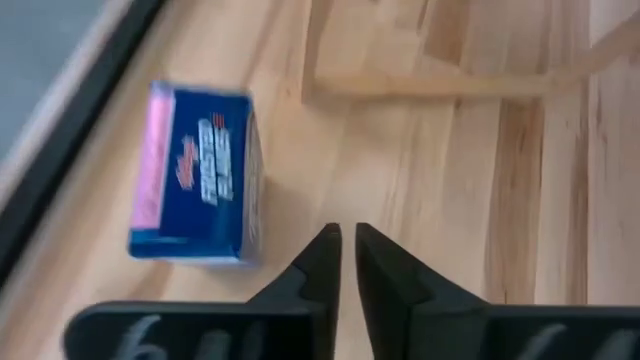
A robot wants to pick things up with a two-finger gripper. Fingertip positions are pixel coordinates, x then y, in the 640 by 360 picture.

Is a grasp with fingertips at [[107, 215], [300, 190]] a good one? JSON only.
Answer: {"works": true}

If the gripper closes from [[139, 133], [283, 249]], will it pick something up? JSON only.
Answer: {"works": true}

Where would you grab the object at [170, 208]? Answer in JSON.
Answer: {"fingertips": [[132, 170], [283, 185]]}

